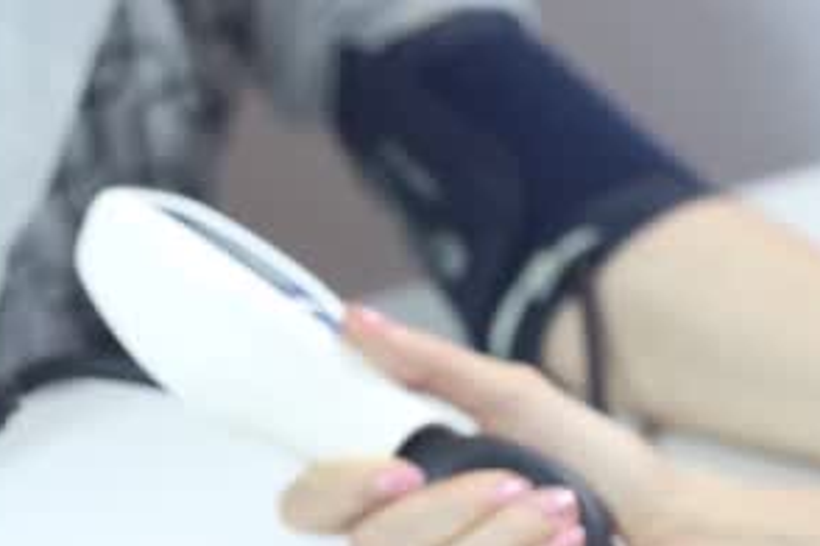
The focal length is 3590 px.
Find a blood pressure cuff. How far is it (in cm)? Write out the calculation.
Location: (500, 168)
Opposite edges: (380, 45), (595, 266)
Size in the image = √((595 − 380)² + (266 − 45)²) = 308 px
True size ≈ 12.9 cm
Distance = focal length × true size ÷ size in the image = 3590 × 12.9 ÷ 308 = 150.4 cm
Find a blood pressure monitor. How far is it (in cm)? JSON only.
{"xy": [294, 366], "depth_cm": 119.1}
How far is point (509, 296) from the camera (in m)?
1.47
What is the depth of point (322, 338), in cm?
120.2
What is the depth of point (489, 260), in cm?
147.5
